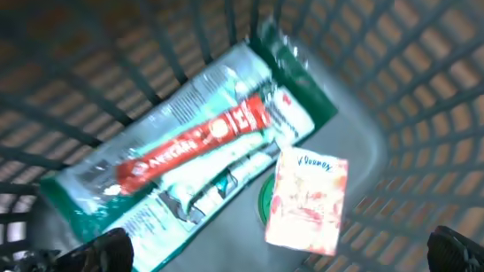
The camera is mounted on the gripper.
Input: Using clock directions with 12 straight ahead, is the basket at (x=441, y=50) nearer 9 o'clock or 3 o'clock for someone behind the camera facing the same way?
Output: 3 o'clock
Input: If I push the basket at (x=441, y=50) from its left side, will it move toward the centre or away from the centre of the photo?
Output: away from the centre
